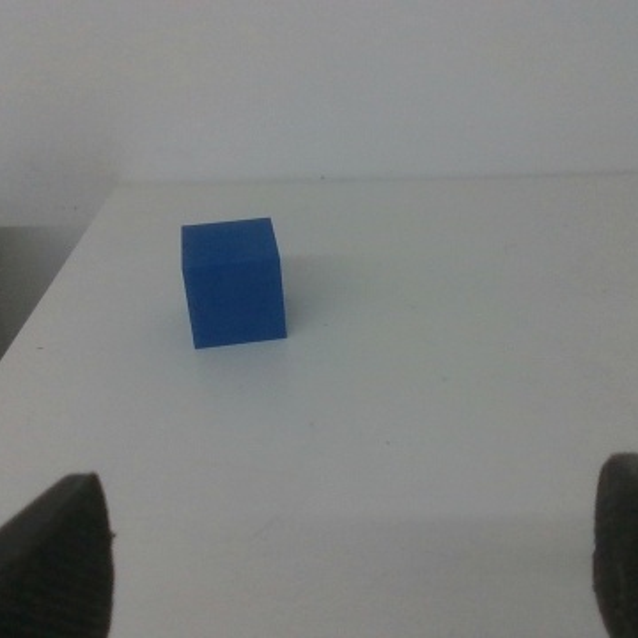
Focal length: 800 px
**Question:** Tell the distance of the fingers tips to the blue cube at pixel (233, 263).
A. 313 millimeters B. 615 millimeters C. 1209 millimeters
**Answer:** A

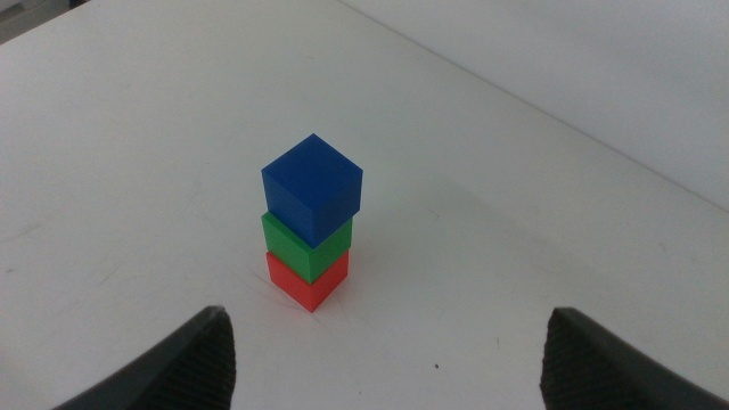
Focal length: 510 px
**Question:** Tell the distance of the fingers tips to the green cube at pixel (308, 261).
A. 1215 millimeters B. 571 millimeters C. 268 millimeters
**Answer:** C

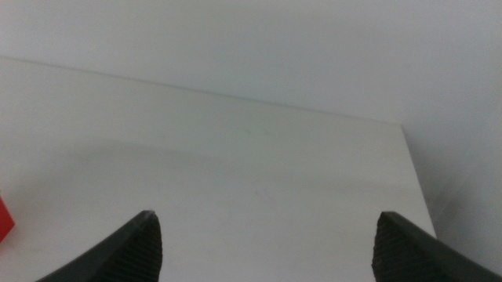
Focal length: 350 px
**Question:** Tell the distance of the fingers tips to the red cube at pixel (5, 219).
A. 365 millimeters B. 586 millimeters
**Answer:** A

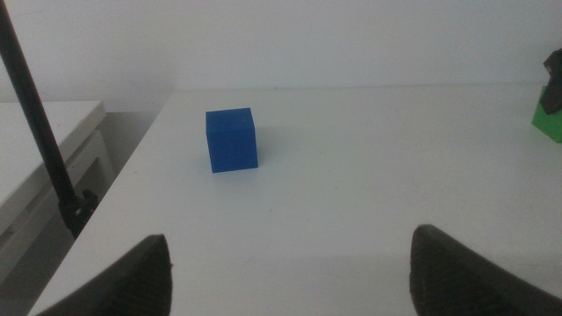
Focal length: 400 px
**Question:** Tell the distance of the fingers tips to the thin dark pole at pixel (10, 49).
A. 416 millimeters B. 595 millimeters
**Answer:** A

